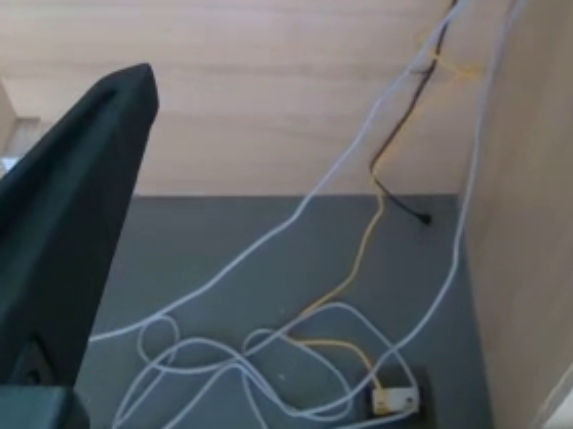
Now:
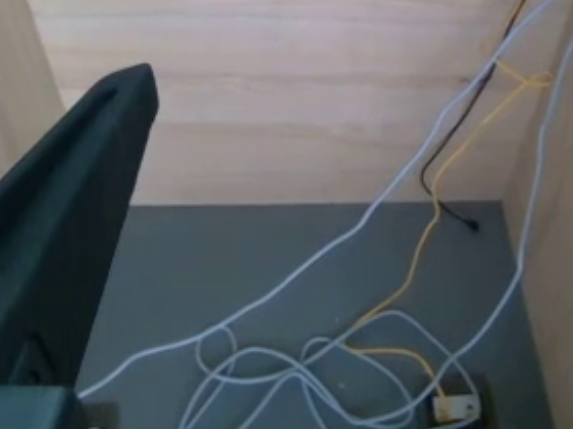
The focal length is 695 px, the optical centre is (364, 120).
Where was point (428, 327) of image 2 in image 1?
[372, 319]
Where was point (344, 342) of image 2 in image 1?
[287, 333]
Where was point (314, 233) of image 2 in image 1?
[255, 225]
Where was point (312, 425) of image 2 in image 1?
[249, 416]
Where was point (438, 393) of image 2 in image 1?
[376, 384]
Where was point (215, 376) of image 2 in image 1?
[155, 366]
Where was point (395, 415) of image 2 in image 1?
[333, 406]
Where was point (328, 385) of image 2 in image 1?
[267, 376]
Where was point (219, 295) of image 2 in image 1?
[165, 285]
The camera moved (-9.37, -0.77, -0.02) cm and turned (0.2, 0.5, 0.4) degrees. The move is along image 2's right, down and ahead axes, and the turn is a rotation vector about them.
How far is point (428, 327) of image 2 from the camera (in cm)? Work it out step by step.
Match in image 1: (372, 319)
Lens distortion: small
Corrected for the turn = (372, 319) rotated by (-0.2, -0.5, -0.4) degrees = (367, 322)
Parallax in x = 367 - 428 = -61 px
Pixels from centre = 367 - 364 = 3 px
Depth = (focal length · move right - pixels from centre · move ahead) / parallax = (695 · (-9.37) - 3 · (-0.02)) / (-61) = (-6512.15 - (-0.06)) / (-61) = -6512.09 / (-61) = 106.8 cm
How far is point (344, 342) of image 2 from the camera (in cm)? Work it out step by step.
Match in image 1: (287, 333)
Lens distortion: small
Corrected for the turn = (287, 333) rotated by (-0.2, -0.5, -0.4) degrees = (282, 336)
Parallax in x = 282 - 344 = -62 px
Pixels from centre = 282 - 364 = -82 px
Depth = (focal length · move right - pixels from centre · move ahead) / parallax = (695 · (-9.37) - (-82) · (-0.02)) / (-62) = (-6512.15 - 1.64) / (-62) = -6513.79 / (-62) = 105.1 cm
